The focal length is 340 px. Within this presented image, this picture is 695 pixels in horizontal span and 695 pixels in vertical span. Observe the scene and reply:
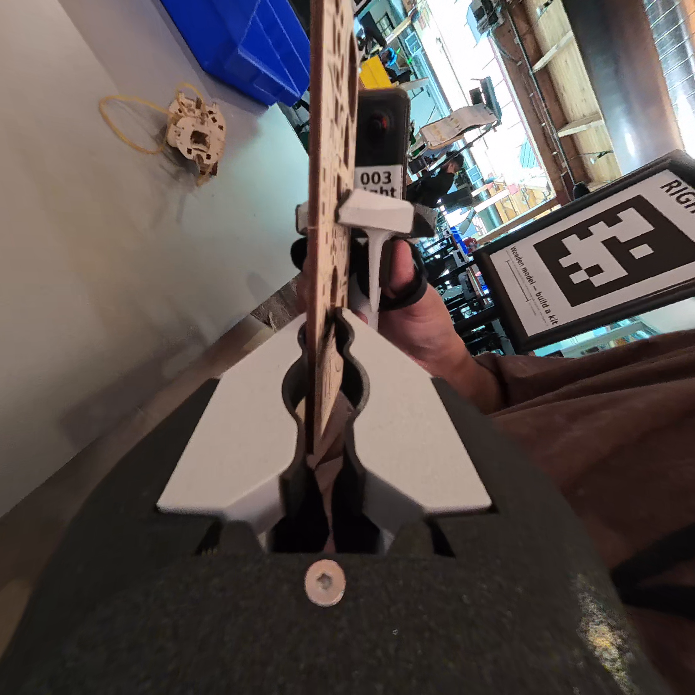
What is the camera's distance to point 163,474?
0.067 m

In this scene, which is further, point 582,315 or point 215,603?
point 582,315

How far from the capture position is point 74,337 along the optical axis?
5.87 inches

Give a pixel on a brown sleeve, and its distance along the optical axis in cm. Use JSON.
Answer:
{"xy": [601, 425], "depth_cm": 26.3}

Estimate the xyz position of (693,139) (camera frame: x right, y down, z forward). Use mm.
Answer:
(2777, -1682, 2881)

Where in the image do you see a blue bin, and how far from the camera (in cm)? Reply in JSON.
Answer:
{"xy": [228, 22], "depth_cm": 36.0}

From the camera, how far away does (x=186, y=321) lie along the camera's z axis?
210 millimetres

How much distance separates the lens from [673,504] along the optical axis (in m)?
0.219

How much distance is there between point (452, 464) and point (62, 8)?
0.388 m

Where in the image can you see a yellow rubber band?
(124, 122)

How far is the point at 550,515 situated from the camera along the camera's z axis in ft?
0.212

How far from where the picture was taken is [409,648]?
4.4 centimetres

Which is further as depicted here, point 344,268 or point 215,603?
point 344,268

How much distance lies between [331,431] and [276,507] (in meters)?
0.218

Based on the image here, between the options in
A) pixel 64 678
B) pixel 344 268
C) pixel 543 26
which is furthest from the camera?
pixel 543 26

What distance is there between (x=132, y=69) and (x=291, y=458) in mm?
369

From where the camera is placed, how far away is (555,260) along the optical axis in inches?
22.01

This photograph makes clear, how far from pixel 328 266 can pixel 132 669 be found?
109mm

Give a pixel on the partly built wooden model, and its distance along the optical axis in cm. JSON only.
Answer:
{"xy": [194, 135], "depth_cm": 27.0}

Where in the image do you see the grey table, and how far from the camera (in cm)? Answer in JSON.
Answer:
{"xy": [59, 252], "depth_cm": 15.9}

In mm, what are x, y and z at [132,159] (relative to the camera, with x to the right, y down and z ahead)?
(-153, -133, 230)

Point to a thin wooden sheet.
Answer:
[330,122]

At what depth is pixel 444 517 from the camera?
0.209 feet
